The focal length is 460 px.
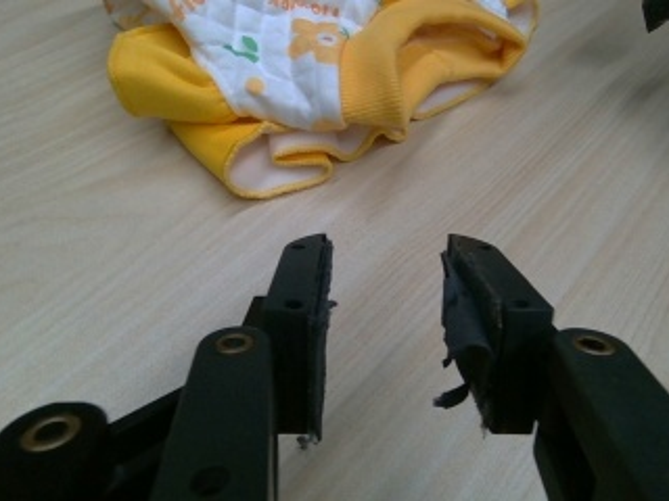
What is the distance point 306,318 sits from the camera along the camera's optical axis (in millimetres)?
74

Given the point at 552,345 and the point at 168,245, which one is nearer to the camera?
the point at 552,345

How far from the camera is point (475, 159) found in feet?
0.667

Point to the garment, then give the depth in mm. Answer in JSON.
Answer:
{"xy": [325, 72], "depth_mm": 167}

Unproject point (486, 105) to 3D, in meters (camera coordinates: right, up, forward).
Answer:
(0.076, 0.073, 0.226)

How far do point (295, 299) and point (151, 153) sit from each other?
0.131 metres

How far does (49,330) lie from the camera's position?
0.456ft

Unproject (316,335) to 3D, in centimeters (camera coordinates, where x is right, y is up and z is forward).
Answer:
(-0.3, -1.4, 7.7)

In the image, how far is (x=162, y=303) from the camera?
0.485 ft

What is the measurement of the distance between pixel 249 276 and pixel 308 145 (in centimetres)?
5.7

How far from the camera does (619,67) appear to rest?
263 mm

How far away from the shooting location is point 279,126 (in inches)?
6.78

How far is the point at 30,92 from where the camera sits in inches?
7.51

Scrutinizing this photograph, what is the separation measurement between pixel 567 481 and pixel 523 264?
0.120 metres

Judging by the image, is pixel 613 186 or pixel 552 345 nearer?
pixel 552 345

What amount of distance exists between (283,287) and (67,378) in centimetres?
8.9

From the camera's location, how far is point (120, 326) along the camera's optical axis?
142mm

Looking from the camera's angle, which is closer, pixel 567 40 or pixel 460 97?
pixel 460 97
